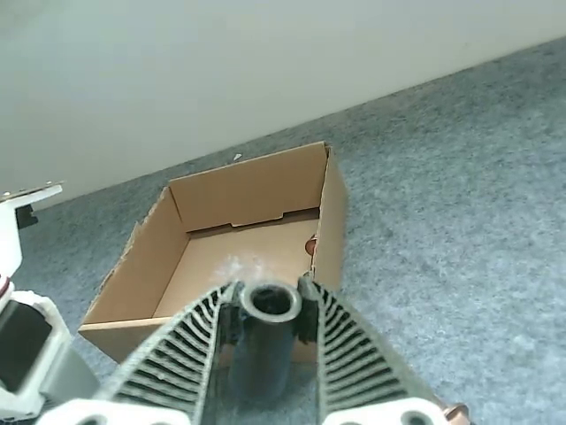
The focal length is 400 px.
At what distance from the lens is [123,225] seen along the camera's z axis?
450 mm

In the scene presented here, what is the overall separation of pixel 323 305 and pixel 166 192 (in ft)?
0.897

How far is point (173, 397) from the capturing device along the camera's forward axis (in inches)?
3.12

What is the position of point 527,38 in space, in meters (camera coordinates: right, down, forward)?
(0.227, -0.169, 0.387)

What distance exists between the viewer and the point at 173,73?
440mm

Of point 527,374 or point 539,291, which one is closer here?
point 527,374

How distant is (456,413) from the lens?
169 millimetres

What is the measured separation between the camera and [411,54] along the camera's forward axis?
1.332 feet

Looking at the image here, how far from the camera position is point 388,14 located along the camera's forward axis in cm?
38.5

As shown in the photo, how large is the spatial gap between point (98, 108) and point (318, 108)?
0.261 metres

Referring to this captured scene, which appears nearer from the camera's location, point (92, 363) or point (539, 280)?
point (539, 280)

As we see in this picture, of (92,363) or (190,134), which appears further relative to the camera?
(190,134)

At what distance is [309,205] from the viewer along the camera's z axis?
322 mm

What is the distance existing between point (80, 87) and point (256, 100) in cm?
20.2

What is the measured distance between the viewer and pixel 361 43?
404 mm

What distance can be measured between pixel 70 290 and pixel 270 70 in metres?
0.301

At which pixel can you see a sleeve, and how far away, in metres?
(263, 351), 0.114 metres

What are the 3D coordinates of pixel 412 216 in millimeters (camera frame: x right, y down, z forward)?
(85, 3, 284)
